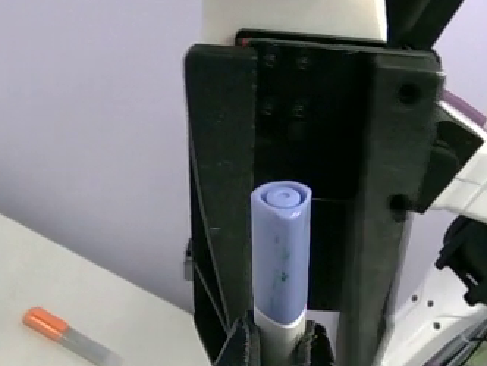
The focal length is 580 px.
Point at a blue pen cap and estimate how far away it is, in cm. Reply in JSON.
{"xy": [280, 203], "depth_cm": 11.7}
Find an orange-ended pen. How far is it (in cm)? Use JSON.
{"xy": [37, 319], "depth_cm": 62.9}
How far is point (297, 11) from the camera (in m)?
0.177
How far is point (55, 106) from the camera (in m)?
0.728
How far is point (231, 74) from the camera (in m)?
0.163
